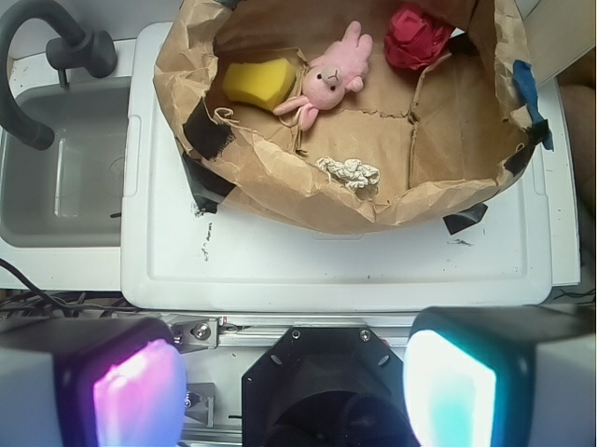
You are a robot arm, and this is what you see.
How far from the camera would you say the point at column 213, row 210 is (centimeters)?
Estimated at 29.7 cm.

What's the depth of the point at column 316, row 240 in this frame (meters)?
0.287 m, roughly.

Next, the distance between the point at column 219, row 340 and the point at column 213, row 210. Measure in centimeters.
They're about 12.4 cm apart.

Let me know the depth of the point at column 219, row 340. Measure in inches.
11.4 in from the camera.

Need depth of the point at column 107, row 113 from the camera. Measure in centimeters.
The point at column 107, row 113 sits about 36.5 cm away.

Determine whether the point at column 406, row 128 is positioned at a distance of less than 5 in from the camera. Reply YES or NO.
NO

